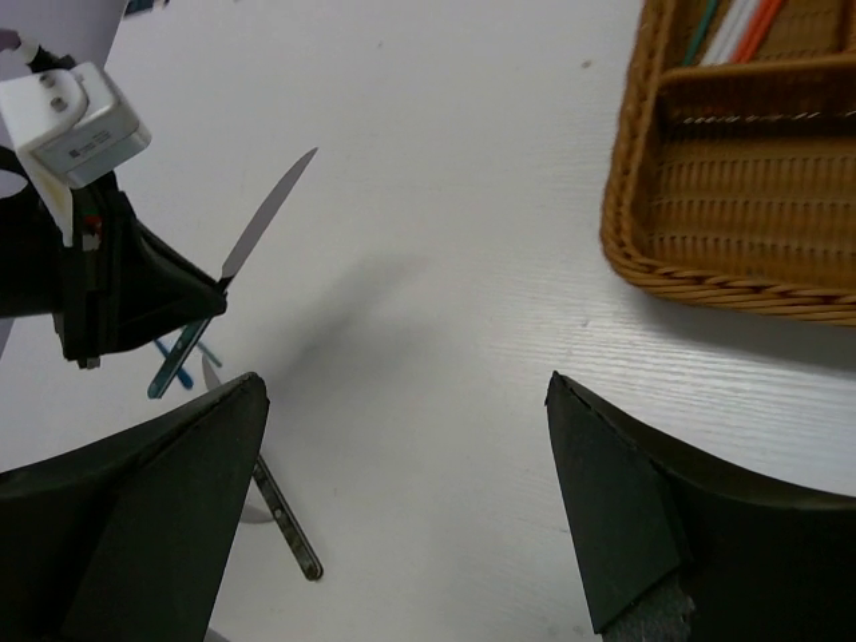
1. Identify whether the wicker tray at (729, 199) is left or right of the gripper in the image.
Right.
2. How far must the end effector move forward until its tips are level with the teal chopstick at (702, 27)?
11.3in.
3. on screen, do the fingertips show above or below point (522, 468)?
Above.
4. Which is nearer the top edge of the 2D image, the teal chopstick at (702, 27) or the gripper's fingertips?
The teal chopstick at (702, 27).
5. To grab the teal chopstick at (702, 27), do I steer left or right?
Right.
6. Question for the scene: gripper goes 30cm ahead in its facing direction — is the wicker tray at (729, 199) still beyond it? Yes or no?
No.
